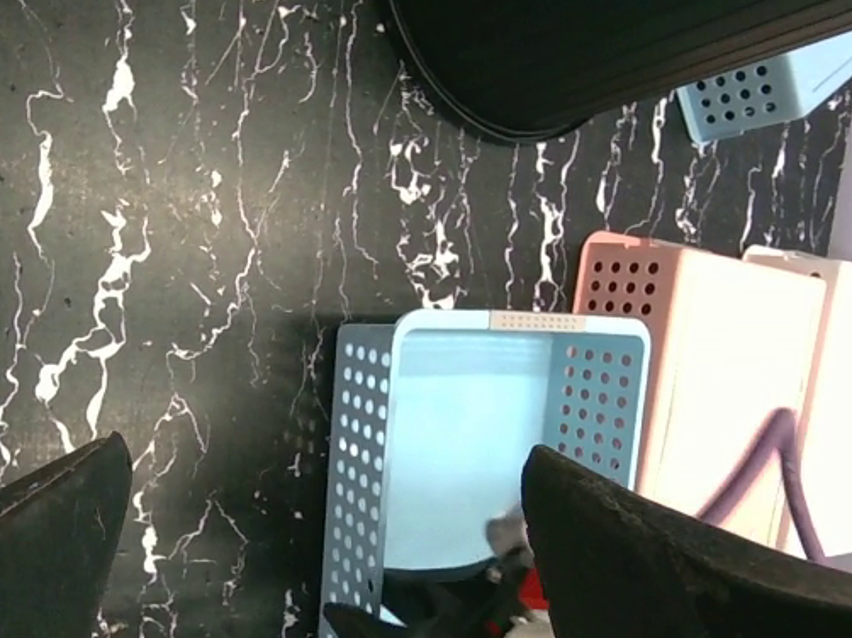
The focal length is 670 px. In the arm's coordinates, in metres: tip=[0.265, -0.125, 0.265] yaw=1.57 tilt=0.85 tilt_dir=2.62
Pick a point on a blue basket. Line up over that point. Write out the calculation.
Blue basket: pixel (447, 394)
Spot straight below the gripper: (108, 339)
Gap right in the picture: about 0.231 m
Gap up in the picture: about -0.051 m
Picture right, in the arm's axes = (cos(yaw), sin(yaw)) = (cos(1.57), sin(1.57)) = (0.001, 1.000)
Picture up, in the arm's axes = (-sin(yaw), cos(yaw)) = (-1.000, 0.001)
Move = gap right * picture right + gap up * picture up = 0.231 * (0.001, 1.000) + (-0.051) * (-1.000, 0.001) = (0.051, 0.231) m
Goal = tip + move = (0.265, -0.125) + (0.051, 0.231) = (0.316, 0.106) m
Distance to move = sqrt(0.051^2 + 0.231^2) = 0.237 m
Lined up already (within 0.02 m)? 0.237 >= 0.02, so no
